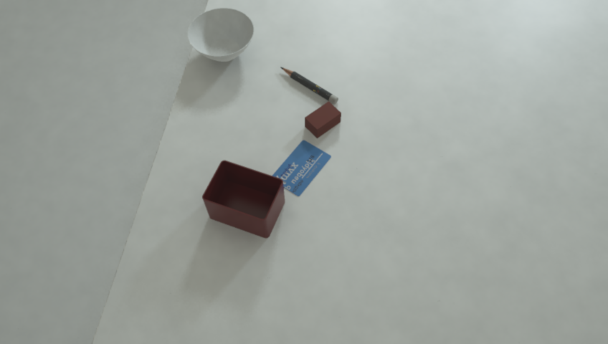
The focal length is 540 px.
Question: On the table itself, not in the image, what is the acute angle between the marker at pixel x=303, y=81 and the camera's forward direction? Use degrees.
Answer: 50 degrees.

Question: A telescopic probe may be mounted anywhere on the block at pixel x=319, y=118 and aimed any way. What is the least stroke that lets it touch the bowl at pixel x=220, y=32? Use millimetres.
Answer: 157 millimeters.

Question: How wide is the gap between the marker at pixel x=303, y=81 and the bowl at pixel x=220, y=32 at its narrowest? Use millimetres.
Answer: 64 millimeters.

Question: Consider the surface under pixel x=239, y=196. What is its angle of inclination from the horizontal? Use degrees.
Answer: 0 degrees.

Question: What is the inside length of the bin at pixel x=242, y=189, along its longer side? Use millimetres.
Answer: 91 millimeters.

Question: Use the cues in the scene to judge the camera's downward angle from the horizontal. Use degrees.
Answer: 59 degrees.

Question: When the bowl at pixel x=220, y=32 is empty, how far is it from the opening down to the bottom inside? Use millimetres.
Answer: 43 millimeters.

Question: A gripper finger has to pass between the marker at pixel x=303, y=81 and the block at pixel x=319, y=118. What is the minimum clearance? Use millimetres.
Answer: 13 millimeters.

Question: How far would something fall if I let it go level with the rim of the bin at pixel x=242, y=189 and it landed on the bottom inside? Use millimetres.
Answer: 56 millimeters.

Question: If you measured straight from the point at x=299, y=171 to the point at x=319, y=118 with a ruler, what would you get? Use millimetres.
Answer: 90 millimeters.

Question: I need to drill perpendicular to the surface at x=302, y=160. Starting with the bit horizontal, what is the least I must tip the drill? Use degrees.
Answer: 90 degrees.

